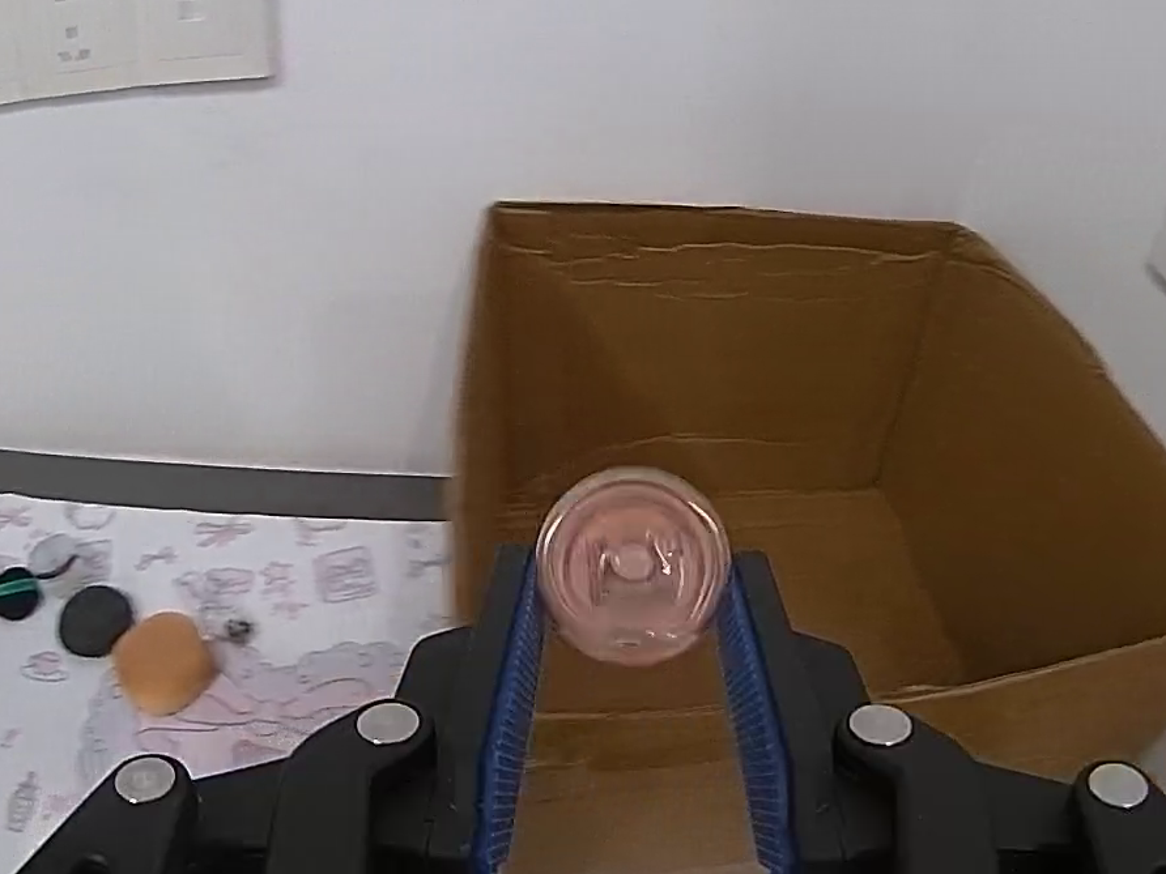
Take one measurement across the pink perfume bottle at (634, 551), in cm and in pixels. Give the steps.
Real span ≈ 3.2 cm
Edges: (596, 657), (663, 473)
Span in the image = √((663 − 596)² + (657 − 473)²) = 196 px
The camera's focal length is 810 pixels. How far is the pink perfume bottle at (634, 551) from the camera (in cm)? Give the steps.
Depth = focal length × real span ÷ span in the image = 810 × 3.2 ÷ 196 = 13.2 cm
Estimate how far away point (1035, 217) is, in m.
0.39
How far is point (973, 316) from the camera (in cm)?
43.2
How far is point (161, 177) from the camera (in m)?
0.41
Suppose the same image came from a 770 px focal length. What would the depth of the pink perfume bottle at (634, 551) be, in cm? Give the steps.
Depth = focal length × real span ÷ span in the image = 770 × 3.2 ÷ 196 = 12.6 cm
